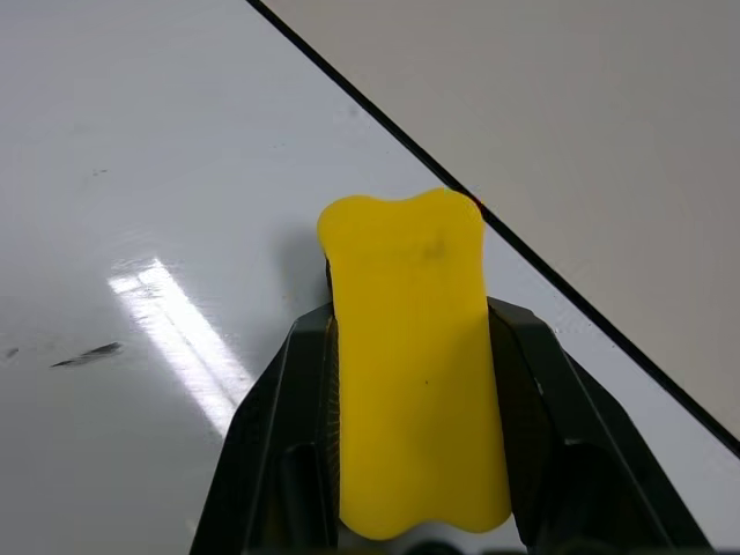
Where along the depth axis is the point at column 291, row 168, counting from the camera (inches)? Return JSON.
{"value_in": 4.9}
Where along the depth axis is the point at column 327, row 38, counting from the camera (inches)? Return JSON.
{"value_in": 5.5}
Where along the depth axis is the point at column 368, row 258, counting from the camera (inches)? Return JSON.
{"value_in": 3.6}
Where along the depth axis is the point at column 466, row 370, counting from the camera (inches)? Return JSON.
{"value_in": 3.3}
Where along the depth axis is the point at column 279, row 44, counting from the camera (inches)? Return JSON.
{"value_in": 5.4}
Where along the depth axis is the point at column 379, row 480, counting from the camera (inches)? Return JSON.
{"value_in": 3.1}
